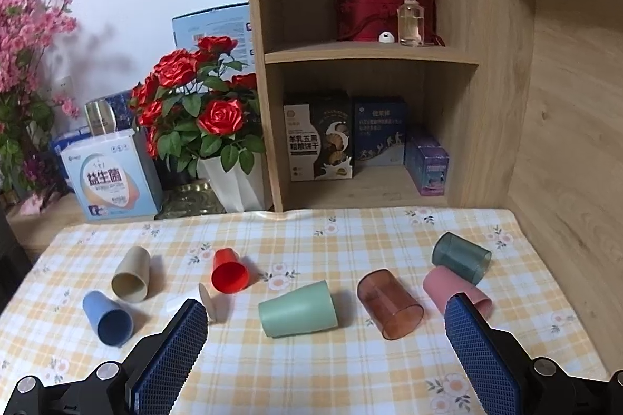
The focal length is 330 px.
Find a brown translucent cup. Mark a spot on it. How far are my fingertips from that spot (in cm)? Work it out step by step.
Where the fingertips would meet: at (325, 307), depth ≈ 12.9 cm
Brown translucent cup: at (397, 314), depth ≈ 41.4 cm
Ahead = object depth - fingertip depth = 41.4 - 12.9 = 28.5 cm
Right of the fingertips ≈ 9.8 cm
Down from the fingertips ≈ 9.4 cm
Total distance = √(ahead² + right² + down²) = √(28.5² + 9.8² + 9.4²) = 31.6 cm
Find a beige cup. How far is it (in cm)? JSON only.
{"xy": [130, 281], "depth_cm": 53.7}
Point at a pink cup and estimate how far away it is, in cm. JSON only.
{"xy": [440, 284], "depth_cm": 46.8}
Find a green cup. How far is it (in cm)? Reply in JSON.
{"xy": [306, 309], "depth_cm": 43.8}
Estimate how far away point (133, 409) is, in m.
0.061
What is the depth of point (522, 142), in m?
0.608
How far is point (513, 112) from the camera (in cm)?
58.1
